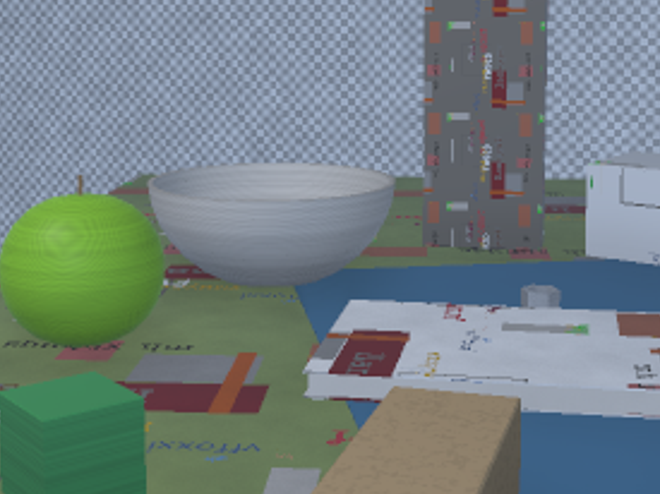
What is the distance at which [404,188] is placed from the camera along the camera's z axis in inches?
43.53

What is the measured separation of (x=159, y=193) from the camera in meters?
0.722

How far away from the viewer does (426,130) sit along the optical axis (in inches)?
33.17

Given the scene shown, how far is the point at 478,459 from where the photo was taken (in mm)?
382

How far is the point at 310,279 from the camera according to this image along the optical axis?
0.740 metres

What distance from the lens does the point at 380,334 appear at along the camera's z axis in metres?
0.597

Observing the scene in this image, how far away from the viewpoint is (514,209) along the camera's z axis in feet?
2.755

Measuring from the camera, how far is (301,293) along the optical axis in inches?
28.60

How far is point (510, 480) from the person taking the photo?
41.9 centimetres
